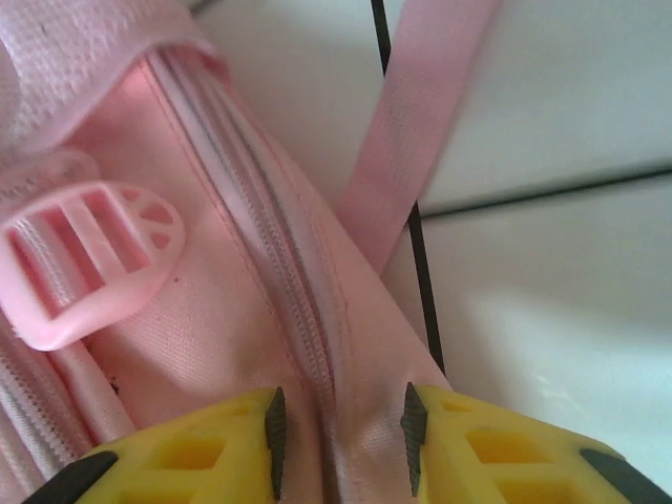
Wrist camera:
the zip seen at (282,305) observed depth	4.0 inches
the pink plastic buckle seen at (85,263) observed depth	3.7 inches
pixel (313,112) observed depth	5.6 inches
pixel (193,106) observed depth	4.2 inches
